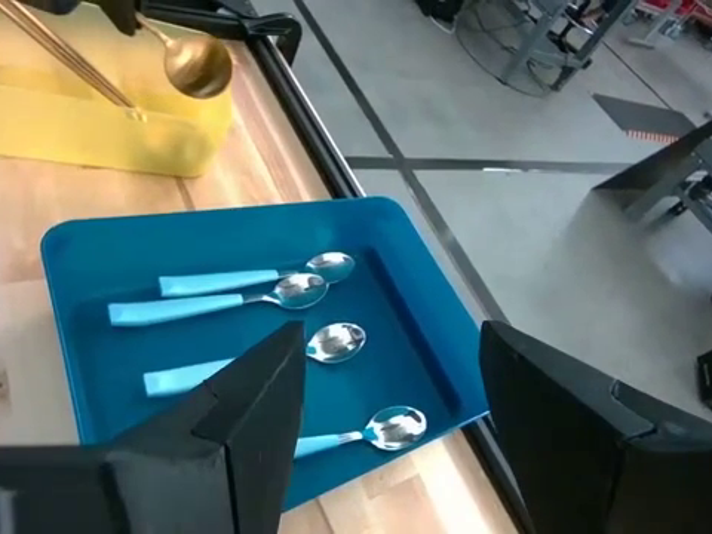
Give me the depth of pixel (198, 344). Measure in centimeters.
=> Around 32.5 centimeters
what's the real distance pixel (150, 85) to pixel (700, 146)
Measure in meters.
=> Around 2.652 meters
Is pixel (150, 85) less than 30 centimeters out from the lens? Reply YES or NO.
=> NO
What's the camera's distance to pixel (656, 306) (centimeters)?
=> Around 218.8 centimeters
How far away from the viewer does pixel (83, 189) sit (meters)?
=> Around 0.362 meters
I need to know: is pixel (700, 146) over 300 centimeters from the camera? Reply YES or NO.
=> NO
